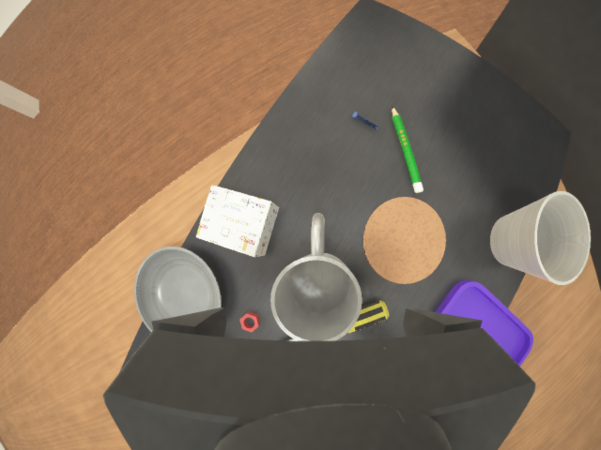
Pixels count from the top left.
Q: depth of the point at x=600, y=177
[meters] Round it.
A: 0.30 meters
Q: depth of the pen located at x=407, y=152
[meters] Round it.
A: 0.29 meters
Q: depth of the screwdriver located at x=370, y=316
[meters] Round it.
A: 0.27 meters
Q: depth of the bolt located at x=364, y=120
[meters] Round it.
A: 0.31 meters
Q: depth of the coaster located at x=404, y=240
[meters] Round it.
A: 0.29 meters
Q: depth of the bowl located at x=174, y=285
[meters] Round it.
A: 0.32 meters
